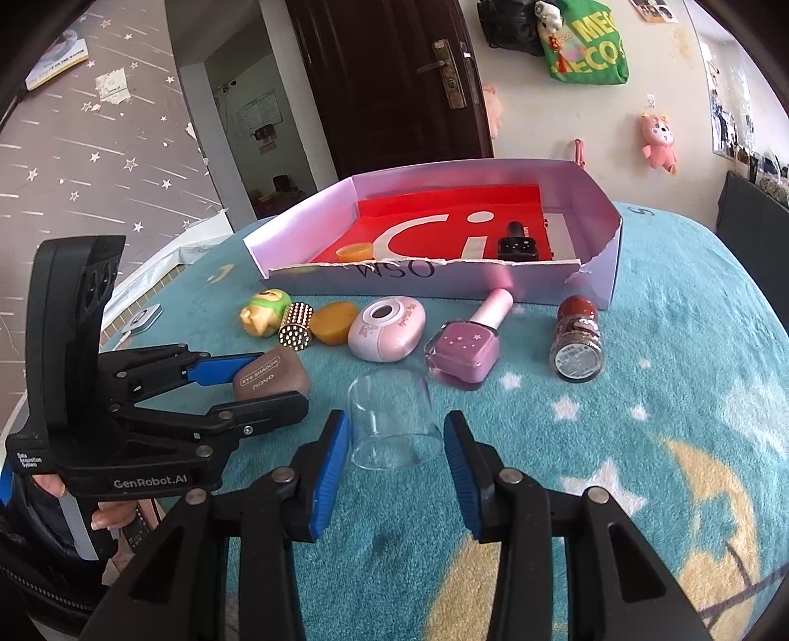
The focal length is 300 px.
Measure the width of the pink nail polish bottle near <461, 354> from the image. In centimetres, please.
Around 3.4 centimetres.
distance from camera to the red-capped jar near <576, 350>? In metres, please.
Around 0.130 metres.
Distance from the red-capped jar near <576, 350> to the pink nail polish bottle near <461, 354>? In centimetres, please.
Around 6.0 centimetres.
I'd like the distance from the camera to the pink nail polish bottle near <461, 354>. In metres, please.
Around 0.152 metres.
